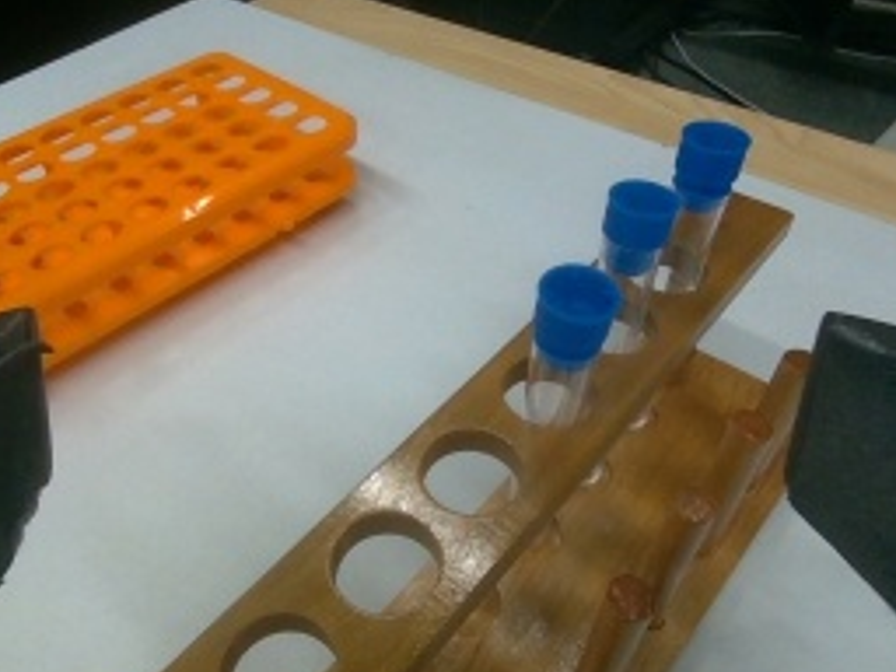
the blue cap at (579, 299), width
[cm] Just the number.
1.5
